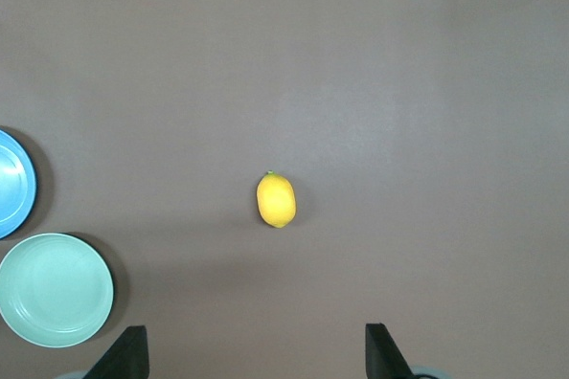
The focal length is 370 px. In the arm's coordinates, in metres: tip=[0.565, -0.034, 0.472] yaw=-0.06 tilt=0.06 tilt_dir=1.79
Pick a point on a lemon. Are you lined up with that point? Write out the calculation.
Lemon: at (274, 190)
Going straight down, the gripper lands at: (277, 217)
Gap right in the image ~ -0.005 m
Gap up in the image ~ 0.042 m
Image right, in the arm's axes = (cos(yaw), sin(yaw)) = (cos(-0.06), sin(-0.06)) = (0.998, -0.060)
Image up, in the arm's axes = (-sin(yaw), cos(yaw)) = (0.060, 0.998)
Move = gap right * image right + gap up * image up = -0.005 * (0.998, -0.060) + 0.042 * (0.060, 0.998) = (-0.002, 0.042) m
New position = tip + move = (0.565, -0.034) + (-0.002, 0.042) = (0.563, 0.008) m
Length of the move = sqrt((-0.002)**2 + 0.042**2) = 0.042 m
Lined up (within 0.02 m)? 0.042 >= 0.02, so no
